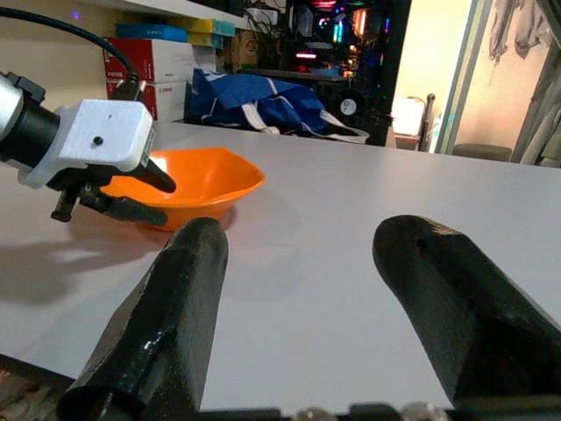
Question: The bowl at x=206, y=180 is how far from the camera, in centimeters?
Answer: About 46.1 cm.

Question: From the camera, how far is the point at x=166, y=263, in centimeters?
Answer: Its depth is about 7.3 cm.

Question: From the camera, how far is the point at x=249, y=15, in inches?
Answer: That's 49.7 in.

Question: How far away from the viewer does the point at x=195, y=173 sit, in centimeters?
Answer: About 46.2 cm from the camera.

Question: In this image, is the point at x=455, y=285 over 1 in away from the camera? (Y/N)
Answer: Y

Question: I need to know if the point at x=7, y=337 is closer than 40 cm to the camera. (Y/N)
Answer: Y

